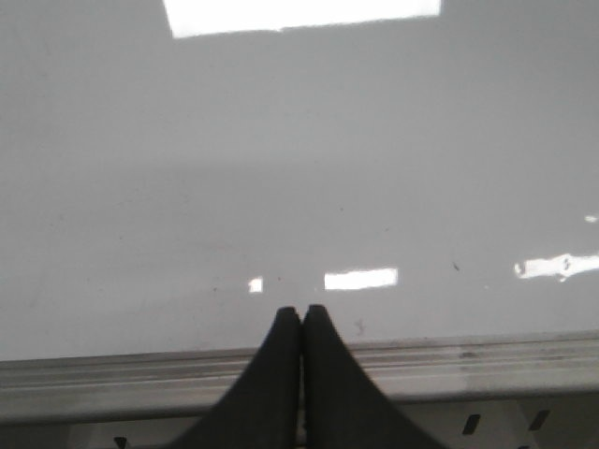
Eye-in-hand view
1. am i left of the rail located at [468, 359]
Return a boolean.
true
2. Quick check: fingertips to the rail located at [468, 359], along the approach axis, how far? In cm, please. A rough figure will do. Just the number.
3
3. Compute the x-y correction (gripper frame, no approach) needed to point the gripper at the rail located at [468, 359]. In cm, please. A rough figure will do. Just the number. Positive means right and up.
(6, -3)
